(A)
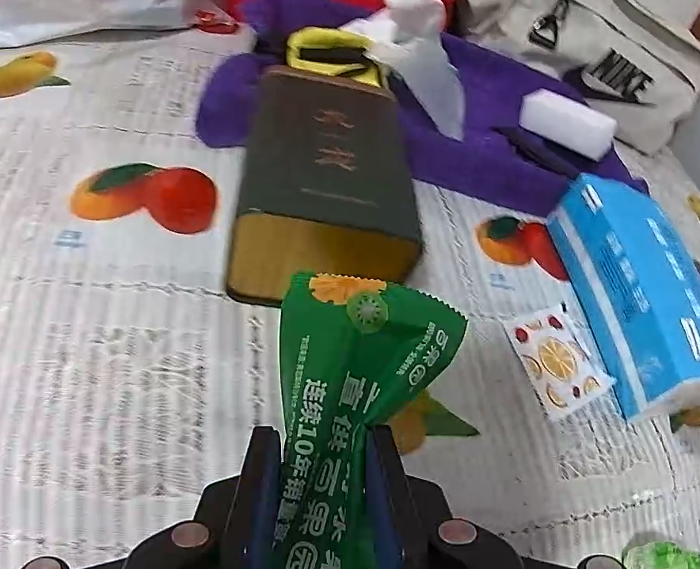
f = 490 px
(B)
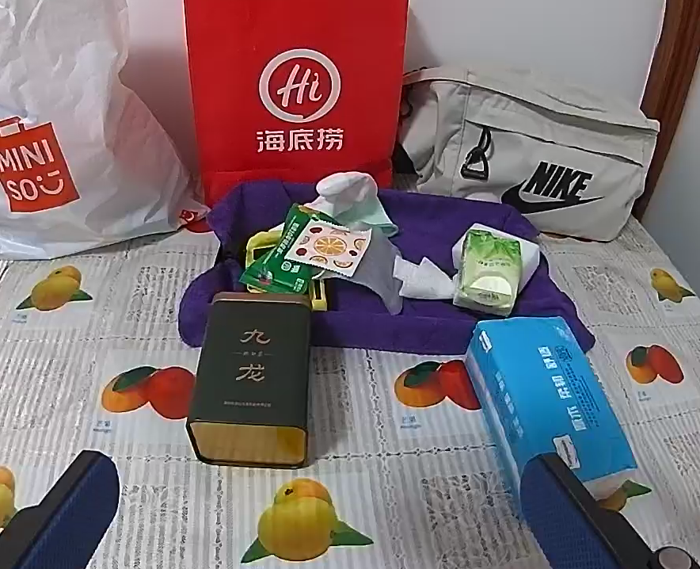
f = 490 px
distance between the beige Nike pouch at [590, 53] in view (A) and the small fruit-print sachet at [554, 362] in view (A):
0.367 m.
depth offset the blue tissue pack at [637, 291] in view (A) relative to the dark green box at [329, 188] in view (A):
0.054 m.
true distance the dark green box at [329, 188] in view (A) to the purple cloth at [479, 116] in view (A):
0.266 m.
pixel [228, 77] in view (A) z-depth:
0.271 m.
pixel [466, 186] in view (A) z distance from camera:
0.327 m.
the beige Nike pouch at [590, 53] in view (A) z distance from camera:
0.433 m.
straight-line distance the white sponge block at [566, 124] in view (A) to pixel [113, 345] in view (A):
0.388 m.
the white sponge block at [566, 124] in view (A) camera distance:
0.383 m.
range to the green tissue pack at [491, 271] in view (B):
0.425 m.
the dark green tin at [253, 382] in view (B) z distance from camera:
0.314 m.
